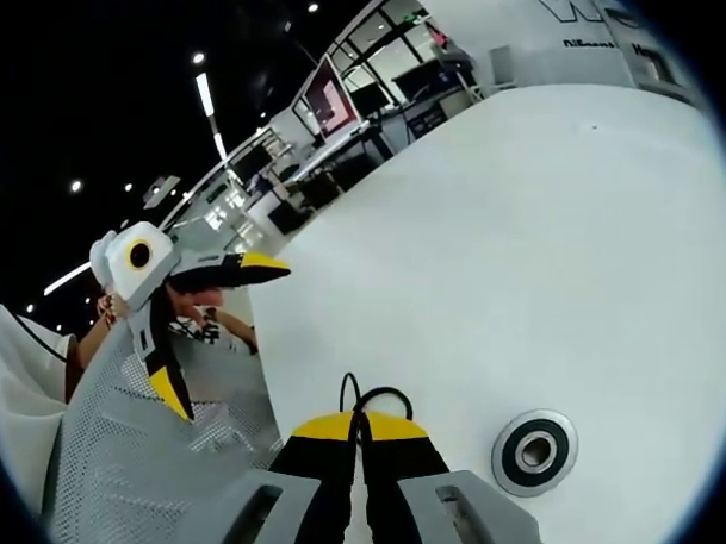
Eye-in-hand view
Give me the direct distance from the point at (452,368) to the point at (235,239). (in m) 5.419 metres
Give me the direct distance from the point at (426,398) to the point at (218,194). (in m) 5.597 metres
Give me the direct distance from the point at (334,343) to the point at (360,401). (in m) 0.075 metres
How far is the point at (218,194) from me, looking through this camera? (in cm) 449.5 centimetres
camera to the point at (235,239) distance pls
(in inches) 187.8 inches
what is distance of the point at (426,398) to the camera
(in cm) 13.7 centimetres
